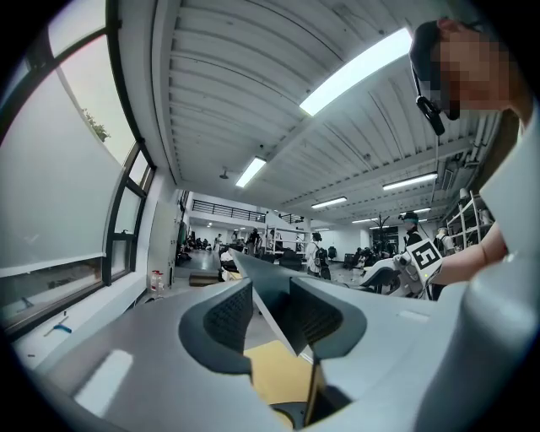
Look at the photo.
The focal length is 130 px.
nearest pick (the point at (312, 148), the point at (318, 196)): the point at (312, 148)
farther one between the point at (171, 205) and the point at (175, 202): the point at (175, 202)
the point at (185, 283) compared to the point at (259, 153), nearer: the point at (259, 153)
